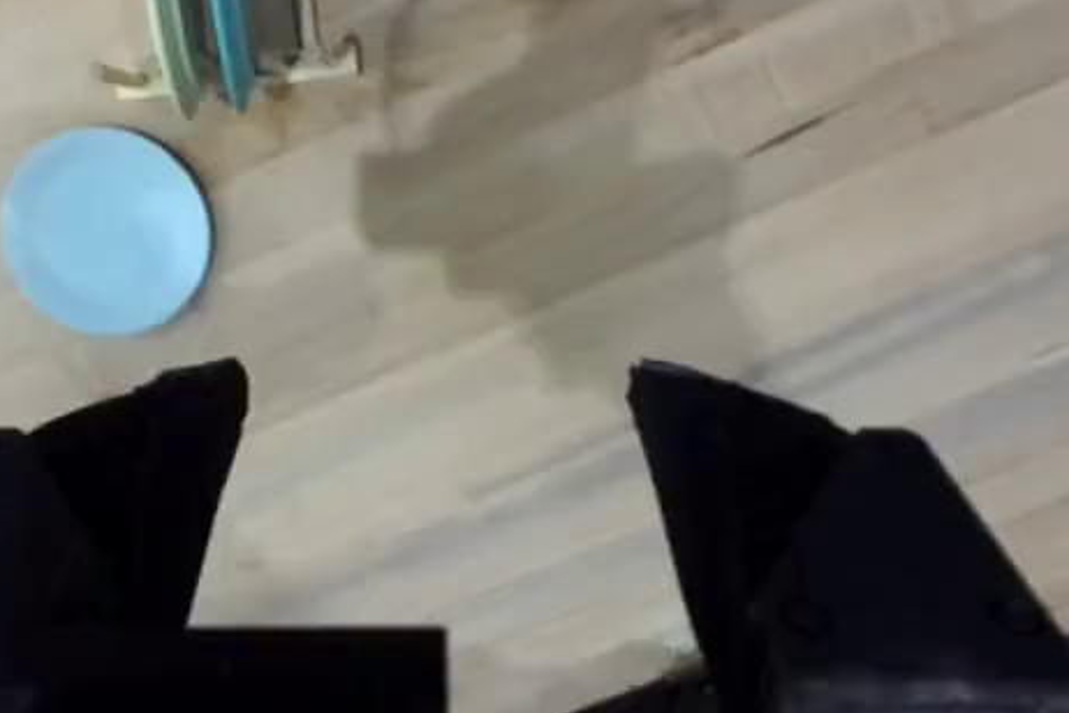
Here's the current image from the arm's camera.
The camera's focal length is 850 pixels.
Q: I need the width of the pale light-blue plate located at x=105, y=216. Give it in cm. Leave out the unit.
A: 11.7
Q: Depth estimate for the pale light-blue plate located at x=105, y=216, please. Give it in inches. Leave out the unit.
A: 18.2
